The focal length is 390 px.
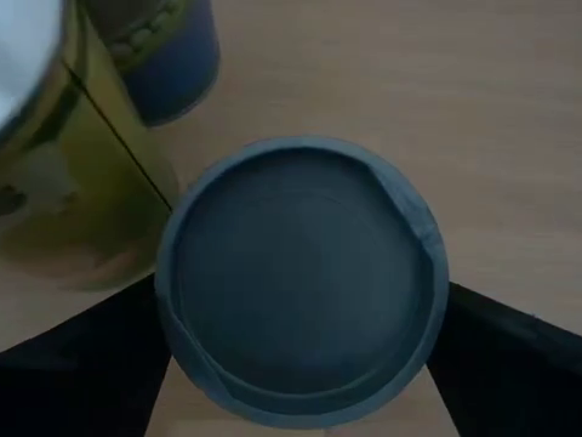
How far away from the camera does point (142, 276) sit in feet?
0.503

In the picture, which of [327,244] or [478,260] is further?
[478,260]

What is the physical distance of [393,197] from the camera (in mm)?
86

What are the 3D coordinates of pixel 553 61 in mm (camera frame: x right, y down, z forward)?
(124, -74, 193)

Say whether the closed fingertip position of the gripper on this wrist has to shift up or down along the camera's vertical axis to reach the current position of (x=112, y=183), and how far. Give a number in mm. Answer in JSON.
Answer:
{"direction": "up", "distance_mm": 28}

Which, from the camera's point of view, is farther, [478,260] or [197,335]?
[478,260]

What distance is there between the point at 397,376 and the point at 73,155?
0.079m

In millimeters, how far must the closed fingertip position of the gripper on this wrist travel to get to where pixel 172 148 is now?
90

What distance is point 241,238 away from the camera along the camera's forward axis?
0.088 meters

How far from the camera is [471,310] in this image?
8.3 cm

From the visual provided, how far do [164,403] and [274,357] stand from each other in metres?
0.076

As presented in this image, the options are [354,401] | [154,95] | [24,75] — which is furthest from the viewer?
[154,95]

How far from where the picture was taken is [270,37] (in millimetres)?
182

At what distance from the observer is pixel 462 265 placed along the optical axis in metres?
0.163

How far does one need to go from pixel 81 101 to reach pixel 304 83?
0.123 metres

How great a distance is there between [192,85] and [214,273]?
10.1cm

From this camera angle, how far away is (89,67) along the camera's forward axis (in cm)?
7.1

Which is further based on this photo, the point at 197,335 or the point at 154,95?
the point at 154,95

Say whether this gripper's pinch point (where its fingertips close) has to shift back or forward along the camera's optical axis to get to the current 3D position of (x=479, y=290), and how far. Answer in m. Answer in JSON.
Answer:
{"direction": "forward", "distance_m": 0.052}

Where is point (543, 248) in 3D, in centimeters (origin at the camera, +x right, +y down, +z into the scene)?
(10.5, 1.2, 16.9)

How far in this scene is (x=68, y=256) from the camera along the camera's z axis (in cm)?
9.9

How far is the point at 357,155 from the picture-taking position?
86 mm

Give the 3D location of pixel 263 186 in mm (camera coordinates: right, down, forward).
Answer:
(-6, -7, 88)

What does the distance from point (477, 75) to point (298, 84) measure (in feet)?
0.274

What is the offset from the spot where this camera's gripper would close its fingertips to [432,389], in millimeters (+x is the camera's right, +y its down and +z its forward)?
(49, 43, 38)

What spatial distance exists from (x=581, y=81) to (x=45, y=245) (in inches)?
9.07

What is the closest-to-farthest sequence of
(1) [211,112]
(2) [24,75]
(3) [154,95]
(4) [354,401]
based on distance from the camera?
(2) [24,75] < (4) [354,401] < (3) [154,95] < (1) [211,112]
